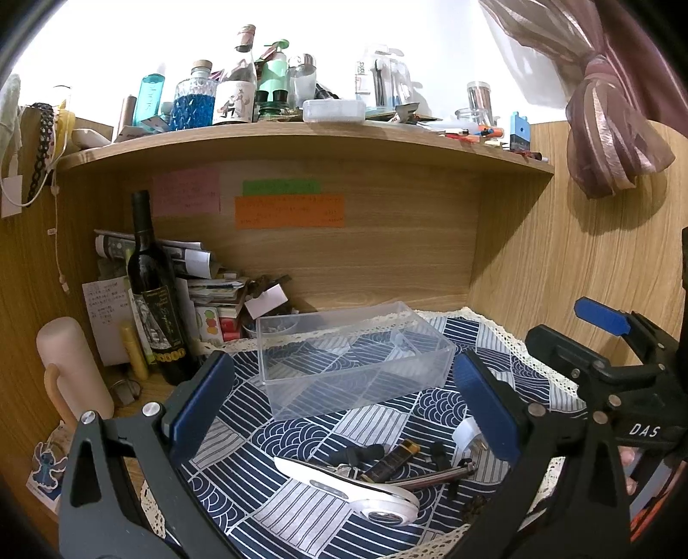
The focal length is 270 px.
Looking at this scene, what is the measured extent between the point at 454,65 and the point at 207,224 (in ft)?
2.187

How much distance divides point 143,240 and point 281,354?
28.5 cm

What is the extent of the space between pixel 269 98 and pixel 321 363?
0.419 meters

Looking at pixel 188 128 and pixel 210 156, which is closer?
pixel 188 128

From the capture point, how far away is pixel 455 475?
0.198m

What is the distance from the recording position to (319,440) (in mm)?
265

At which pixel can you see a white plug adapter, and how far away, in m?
(469, 434), 0.235 m

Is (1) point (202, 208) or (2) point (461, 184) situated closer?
(1) point (202, 208)

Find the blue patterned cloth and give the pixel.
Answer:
(301, 508)

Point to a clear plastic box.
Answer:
(357, 357)

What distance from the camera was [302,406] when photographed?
289 mm

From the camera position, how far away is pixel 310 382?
0.278 metres

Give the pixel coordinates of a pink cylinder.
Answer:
[73,379]

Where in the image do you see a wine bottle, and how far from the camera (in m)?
[155, 301], 0.284 m

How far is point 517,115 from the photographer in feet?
1.084

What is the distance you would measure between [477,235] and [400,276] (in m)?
0.214

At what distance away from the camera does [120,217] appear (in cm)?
38.0

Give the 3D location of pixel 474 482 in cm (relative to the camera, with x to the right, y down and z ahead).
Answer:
(14.0, 21.9, 19.2)

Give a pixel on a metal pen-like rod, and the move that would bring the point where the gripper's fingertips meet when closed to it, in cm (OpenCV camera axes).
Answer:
[439,477], offset (9.7, 16.8, 6.7)

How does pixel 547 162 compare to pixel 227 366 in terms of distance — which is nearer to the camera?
pixel 227 366

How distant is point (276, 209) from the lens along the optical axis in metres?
0.466

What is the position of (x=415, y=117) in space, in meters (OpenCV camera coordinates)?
(0.089, -0.201, 0.278)

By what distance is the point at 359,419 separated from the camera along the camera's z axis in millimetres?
298
